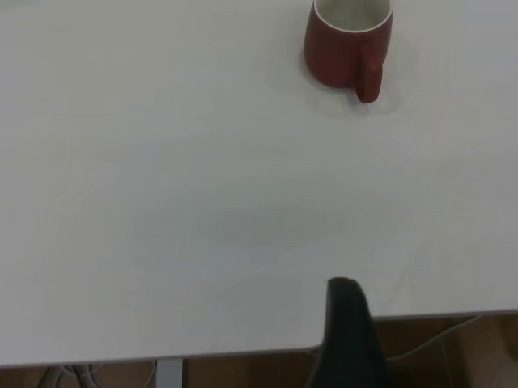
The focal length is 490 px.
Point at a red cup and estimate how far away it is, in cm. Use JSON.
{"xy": [348, 31], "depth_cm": 49.9}
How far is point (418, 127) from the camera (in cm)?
55.7
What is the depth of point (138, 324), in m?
0.471
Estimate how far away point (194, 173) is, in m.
0.538
